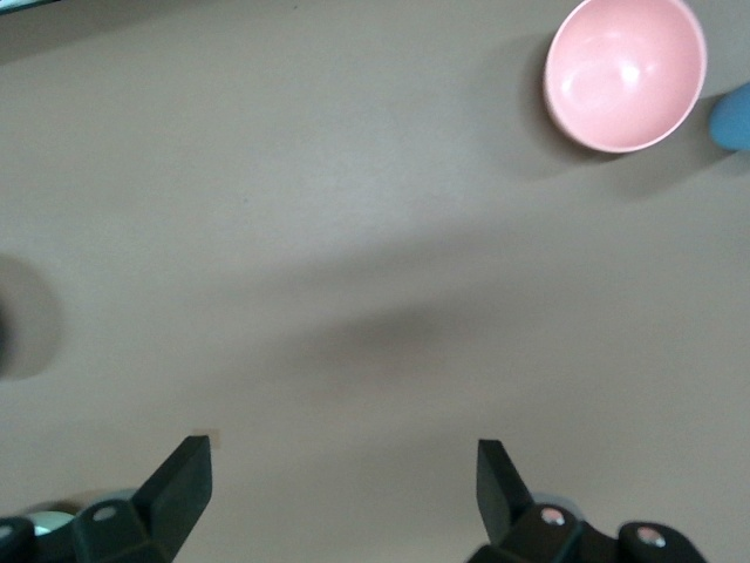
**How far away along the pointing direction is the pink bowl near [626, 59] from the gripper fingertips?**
27.9 cm

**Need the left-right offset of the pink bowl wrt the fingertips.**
right by 24.3 cm

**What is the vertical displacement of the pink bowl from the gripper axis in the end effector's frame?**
up by 23.6 cm

